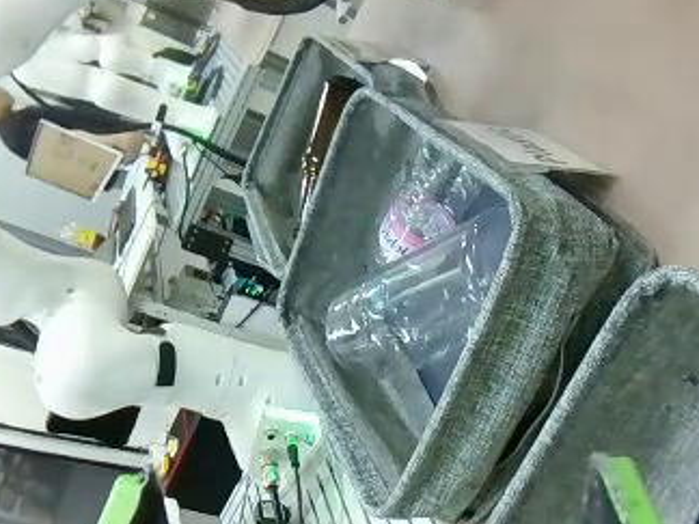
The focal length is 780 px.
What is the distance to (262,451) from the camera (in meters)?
1.042

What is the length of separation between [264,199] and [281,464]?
1.179 ft

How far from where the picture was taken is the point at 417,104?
0.583 m

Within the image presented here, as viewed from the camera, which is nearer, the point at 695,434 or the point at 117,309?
the point at 695,434

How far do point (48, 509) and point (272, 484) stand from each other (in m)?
3.439

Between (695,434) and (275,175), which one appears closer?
(695,434)

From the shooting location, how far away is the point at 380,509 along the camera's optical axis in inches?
18.24

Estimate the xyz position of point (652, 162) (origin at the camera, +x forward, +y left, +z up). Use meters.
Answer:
(0.458, -0.187, 0.062)

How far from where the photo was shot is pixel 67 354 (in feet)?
3.022

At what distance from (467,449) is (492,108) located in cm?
32.8

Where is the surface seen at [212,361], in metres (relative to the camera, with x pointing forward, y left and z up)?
(0.999, 0.177, -0.128)

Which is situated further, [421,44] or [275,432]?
[275,432]

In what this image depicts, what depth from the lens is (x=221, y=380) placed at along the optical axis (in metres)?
1.004

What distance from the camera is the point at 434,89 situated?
76.9 centimetres

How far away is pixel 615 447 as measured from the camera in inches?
13.93

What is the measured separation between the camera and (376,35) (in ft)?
3.187

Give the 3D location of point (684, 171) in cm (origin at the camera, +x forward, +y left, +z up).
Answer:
(43.1, -19.7, 5.4)

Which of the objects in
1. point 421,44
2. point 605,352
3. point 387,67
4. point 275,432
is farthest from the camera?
point 275,432

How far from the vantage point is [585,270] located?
40.7 cm

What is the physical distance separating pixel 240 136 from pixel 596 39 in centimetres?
188.3

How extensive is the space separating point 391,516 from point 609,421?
0.541ft

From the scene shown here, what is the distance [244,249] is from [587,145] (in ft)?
7.209

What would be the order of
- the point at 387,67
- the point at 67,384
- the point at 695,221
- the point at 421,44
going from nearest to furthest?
the point at 695,221 → the point at 387,67 → the point at 421,44 → the point at 67,384
